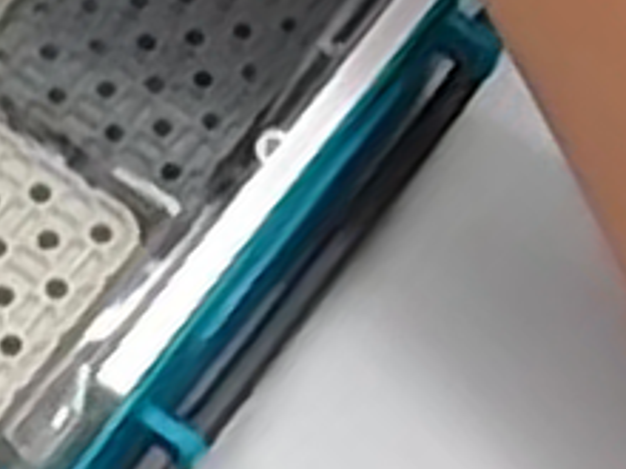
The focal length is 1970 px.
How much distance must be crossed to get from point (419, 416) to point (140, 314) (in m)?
0.064

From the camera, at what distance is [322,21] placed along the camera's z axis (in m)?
0.367

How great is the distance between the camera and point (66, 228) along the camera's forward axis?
12.98 inches

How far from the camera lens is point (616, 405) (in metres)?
0.364

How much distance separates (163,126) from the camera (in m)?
0.354

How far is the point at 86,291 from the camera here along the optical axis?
325mm

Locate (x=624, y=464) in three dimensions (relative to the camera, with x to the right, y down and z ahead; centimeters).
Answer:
(5.6, 4.2, 36.2)

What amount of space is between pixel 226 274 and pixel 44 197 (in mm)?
34

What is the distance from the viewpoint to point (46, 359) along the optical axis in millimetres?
319

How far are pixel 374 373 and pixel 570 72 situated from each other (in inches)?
2.89

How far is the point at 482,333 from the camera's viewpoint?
36.8 centimetres

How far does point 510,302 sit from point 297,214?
50mm

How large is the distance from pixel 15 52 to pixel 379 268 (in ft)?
0.259

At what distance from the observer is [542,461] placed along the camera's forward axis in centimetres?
36.2

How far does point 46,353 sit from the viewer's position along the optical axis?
320mm

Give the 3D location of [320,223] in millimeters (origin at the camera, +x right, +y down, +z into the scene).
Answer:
(1, -2, 352)

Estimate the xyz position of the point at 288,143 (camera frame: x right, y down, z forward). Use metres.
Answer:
(-0.004, -0.016, 0.346)
